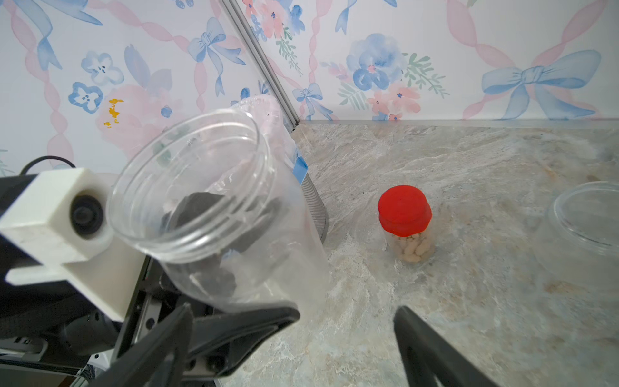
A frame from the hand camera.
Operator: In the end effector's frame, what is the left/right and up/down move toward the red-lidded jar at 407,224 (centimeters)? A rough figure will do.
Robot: Right: 15 centimeters, then down: 8 centimeters.
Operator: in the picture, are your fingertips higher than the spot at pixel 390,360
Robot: Yes.
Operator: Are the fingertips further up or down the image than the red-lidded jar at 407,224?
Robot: Down.
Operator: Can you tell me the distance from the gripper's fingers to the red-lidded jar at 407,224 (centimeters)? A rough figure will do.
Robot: About 26 centimeters.
